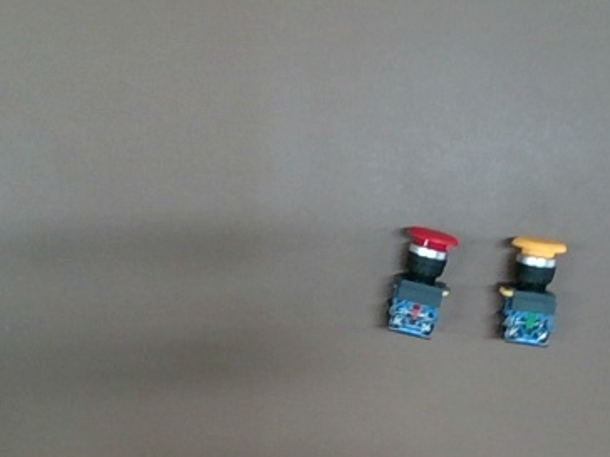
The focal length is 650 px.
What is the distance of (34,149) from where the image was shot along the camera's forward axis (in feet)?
1.636

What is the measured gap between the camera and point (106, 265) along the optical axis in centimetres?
50.1

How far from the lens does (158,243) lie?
19.62 inches

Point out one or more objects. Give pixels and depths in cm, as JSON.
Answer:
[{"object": "red-capped button", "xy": [419, 283], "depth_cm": 46.6}, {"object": "orange-capped button", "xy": [532, 293], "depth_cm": 46.3}]

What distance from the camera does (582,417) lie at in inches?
19.36

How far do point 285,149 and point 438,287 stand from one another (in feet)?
0.499

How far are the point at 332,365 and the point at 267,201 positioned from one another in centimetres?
13.6

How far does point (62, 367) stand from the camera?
19.94 inches

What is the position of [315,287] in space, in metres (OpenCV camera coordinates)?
(0.009, 0.045, 0.495)

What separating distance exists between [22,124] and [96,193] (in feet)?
0.243

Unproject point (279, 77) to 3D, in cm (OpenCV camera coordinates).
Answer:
(-1.9, -11.1, 48.8)

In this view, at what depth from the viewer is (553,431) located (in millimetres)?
493

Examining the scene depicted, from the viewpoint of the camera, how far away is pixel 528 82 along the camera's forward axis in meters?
0.480

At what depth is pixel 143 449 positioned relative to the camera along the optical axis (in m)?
0.508

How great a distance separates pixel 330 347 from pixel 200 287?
0.362 feet
